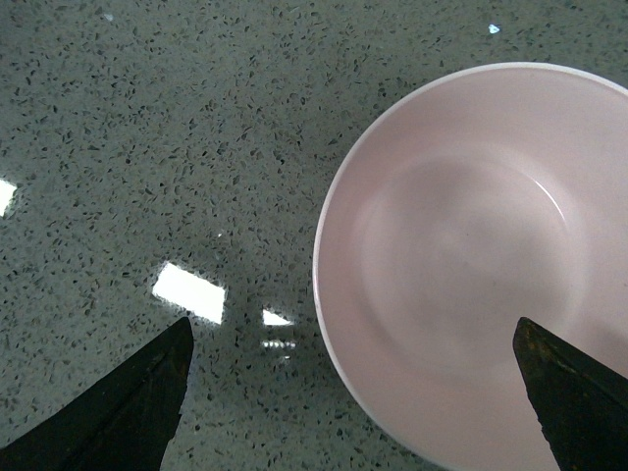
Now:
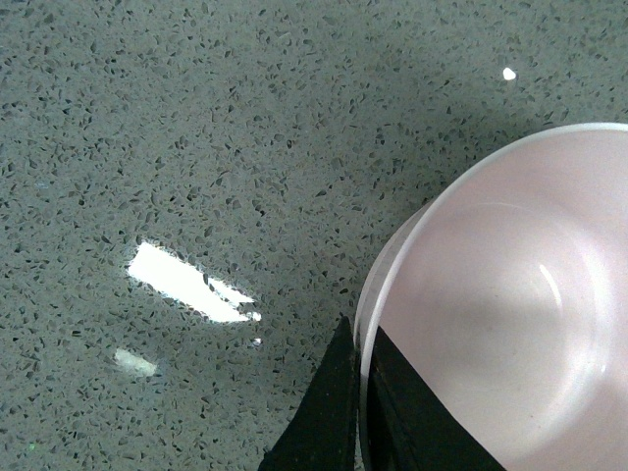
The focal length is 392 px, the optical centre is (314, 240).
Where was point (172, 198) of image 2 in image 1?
[204, 153]
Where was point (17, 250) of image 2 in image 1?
[75, 205]
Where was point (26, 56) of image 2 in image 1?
[80, 43]
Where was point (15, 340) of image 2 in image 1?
[74, 282]
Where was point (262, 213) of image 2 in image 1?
[282, 161]
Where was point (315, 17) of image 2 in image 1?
out of view
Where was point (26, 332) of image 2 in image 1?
[83, 275]
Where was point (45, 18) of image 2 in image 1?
[96, 11]
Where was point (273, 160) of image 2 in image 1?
[289, 115]
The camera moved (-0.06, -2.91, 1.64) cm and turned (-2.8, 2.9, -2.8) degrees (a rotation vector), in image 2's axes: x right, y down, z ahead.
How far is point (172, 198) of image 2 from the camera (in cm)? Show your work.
In image 1: (204, 153)
Lens distortion: small
With the camera's turn undone = (204, 153) rotated by (2.8, -2.9, 2.8) degrees = (186, 125)
Shift in y = 125 - 198 = -73 px
Pixels from centre = 125 - 240 = -115 px
Depth = (focal length * move down - pixels from centre * move ahead) / shift = (392 * (-2.91) - (-115) * 1.64) / (-73) = (-1140.72 - (-188.6)) / (-73) = -952.12 / (-73) = 13.0 cm
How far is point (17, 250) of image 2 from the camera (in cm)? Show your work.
In image 1: (75, 205)
Lens distortion: small
With the camera's turn undone = (75, 205) rotated by (2.8, -2.9, 2.8) degrees = (48, 171)
Shift in y = 171 - 250 = -79 px
Pixels from centre = 171 - 240 = -69 px
Depth = (focal length * move down - pixels from centre * move ahead) / shift = (392 * (-2.91) - (-69) * 1.64) / (-79) = (-1140.72 - (-113.16)) / (-79) = -1027.56 / (-79) = 13.0 cm
